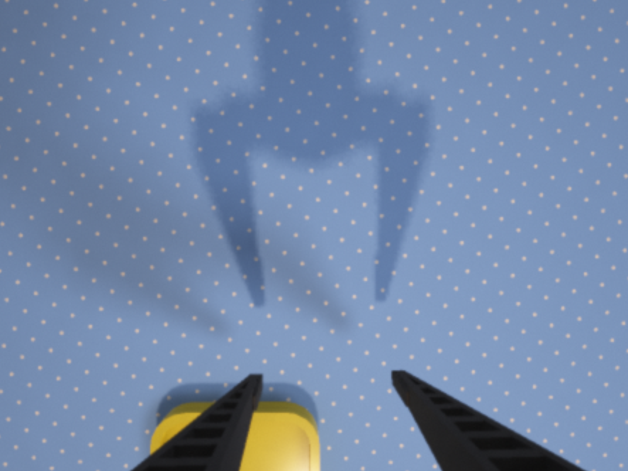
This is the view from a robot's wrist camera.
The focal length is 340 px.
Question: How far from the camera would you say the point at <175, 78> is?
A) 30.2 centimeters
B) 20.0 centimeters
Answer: B) 20.0 centimeters

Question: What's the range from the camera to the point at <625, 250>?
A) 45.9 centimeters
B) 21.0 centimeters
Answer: B) 21.0 centimeters

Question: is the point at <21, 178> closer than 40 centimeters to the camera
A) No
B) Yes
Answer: B) Yes

